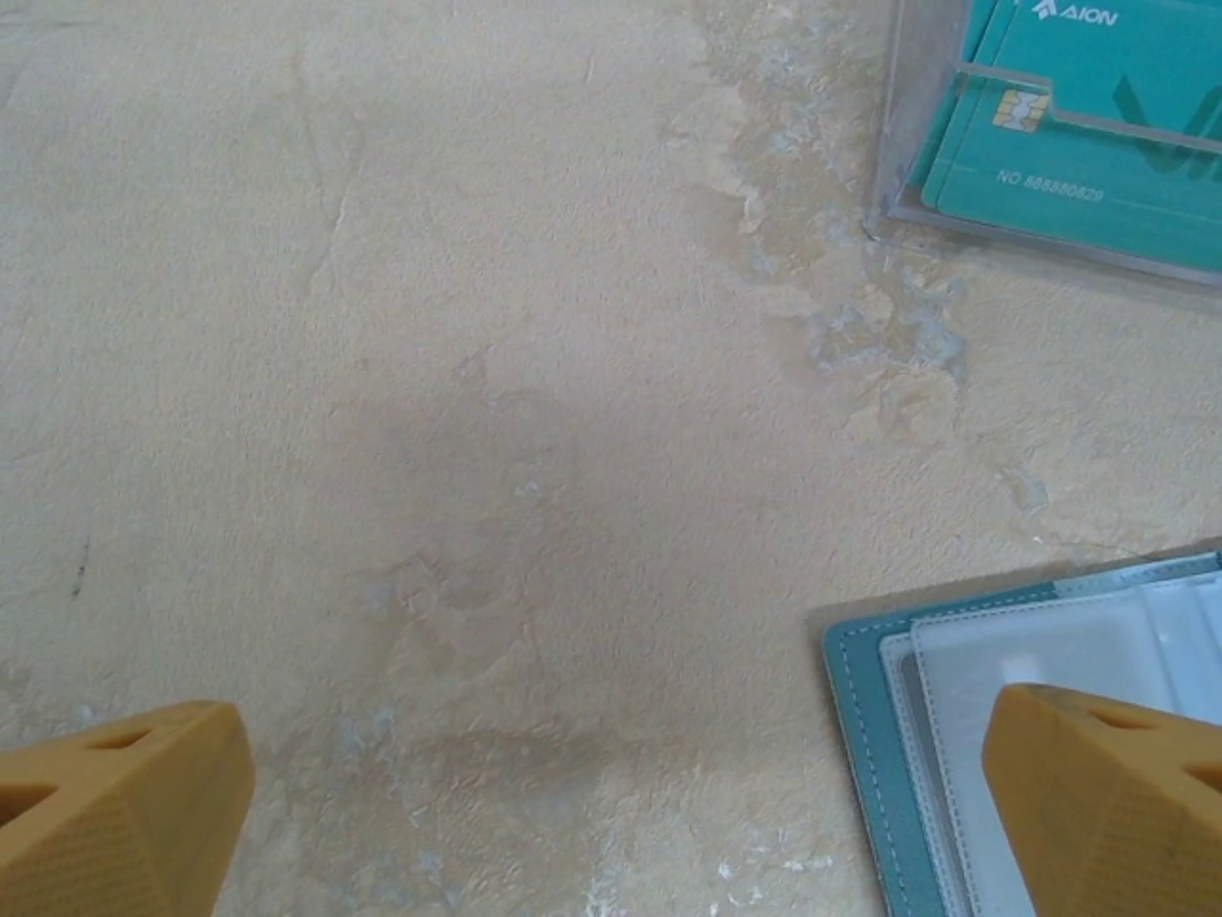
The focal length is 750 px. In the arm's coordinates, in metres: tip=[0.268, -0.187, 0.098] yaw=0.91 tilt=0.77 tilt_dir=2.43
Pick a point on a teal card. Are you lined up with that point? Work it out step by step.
Teal card: pixel (1089, 134)
Going straight down, the gripper lands at: (591, 712)
Offset right in the picture ≈ 0.120 m
Offset up in the picture ≈ 0.135 m
Picture right, in the arm's axes = (cos(yaw), sin(yaw)) = (cos(0.91), sin(0.91)) = (0.614, 0.790)
Picture up, in the arm's axes = (-sin(yaw), cos(yaw)) = (-0.790, 0.614)
Move = offset right × picture right + offset up × picture up = 0.120 × (0.614, 0.790) + 0.135 × (-0.790, 0.614) = (-0.033, 0.178) m
Goal = tip + move = (0.268, -0.187) + (-0.033, 0.178) = (0.235, -0.009) m
Distance to move = √((-0.033)² + 0.178²) = 0.181 m
Lined up (within 0.02 m)? 0.181 ≥ 0.02, so no
